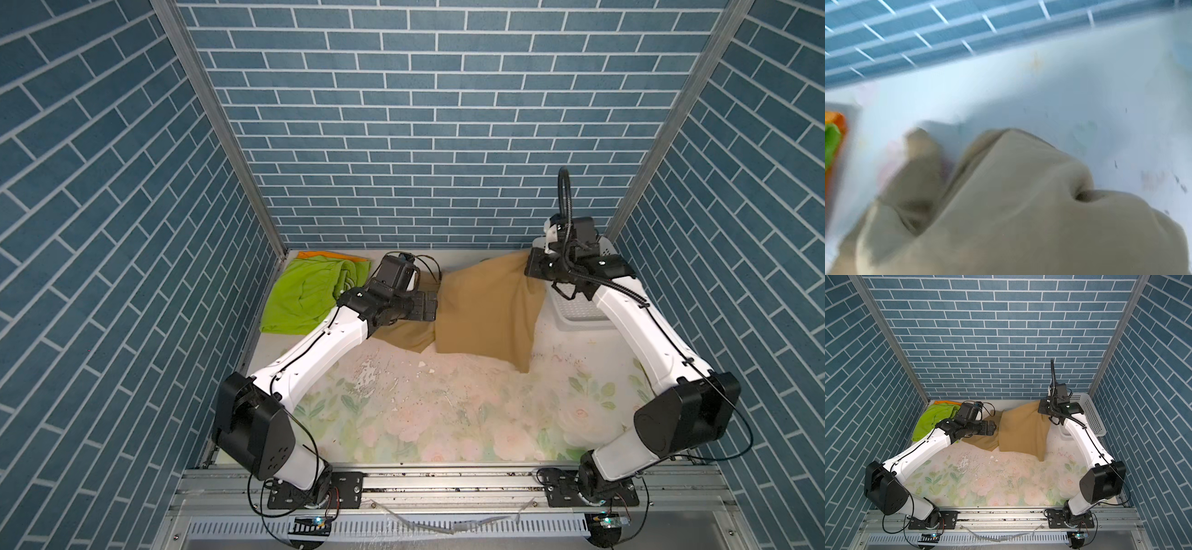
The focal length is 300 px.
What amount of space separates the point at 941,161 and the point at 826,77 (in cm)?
35.0

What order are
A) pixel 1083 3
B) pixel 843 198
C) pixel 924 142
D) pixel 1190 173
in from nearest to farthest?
pixel 1190 173, pixel 1083 3, pixel 924 142, pixel 843 198

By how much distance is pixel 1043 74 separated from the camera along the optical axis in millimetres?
449

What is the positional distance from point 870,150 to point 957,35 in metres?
0.234

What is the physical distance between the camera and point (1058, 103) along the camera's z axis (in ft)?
1.386

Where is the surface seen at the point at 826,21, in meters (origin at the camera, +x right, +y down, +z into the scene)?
(-0.275, -0.168, 0.513)

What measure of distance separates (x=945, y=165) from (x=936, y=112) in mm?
92

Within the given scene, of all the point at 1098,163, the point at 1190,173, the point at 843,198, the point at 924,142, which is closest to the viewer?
the point at 1190,173

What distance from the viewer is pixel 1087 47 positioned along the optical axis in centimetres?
43.2

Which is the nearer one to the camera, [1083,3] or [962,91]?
[1083,3]

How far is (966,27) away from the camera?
49.3 centimetres

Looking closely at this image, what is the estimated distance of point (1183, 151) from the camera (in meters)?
0.330

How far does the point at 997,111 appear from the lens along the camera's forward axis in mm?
464

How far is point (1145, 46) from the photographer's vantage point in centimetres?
39.3

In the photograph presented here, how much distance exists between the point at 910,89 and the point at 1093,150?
1.128 ft

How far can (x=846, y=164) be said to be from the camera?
0.559 metres

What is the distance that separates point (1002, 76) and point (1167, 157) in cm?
26.8

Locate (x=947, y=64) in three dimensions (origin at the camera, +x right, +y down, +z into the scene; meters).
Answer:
(-0.099, -0.117, 0.539)

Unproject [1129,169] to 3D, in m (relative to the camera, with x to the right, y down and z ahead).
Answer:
(0.149, 0.037, 0.351)

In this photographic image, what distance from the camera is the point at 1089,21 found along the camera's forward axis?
0.447m

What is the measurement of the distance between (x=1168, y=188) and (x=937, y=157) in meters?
0.312

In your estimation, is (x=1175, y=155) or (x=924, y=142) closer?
(x=1175, y=155)

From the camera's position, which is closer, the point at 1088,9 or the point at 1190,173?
the point at 1190,173
